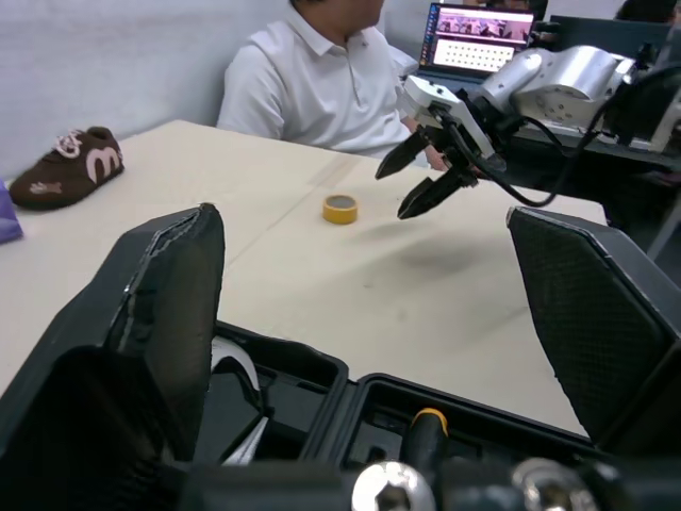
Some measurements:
What is the depth value of the surface at (433, 126) in metres? A rough figure will do. Format: JSON -> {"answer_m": 0.41}
What is the depth value of the surface at (310, 103) in metres? A rough figure will do. Format: JSON -> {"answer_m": 0.92}
What is the depth value of the surface at (379, 292) in metres? A rough figure will do. Format: JSON -> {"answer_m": 0.43}
What is the depth value of the surface at (291, 227) in metres? A rough figure will do. Format: JSON -> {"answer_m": 0.54}
What is the depth value of the surface at (313, 374) in metres? A rough figure will do. Format: JSON -> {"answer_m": 0.30}
What is the depth value of the surface at (348, 43) in metres? A rough figure will do. Format: JSON -> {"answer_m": 0.93}
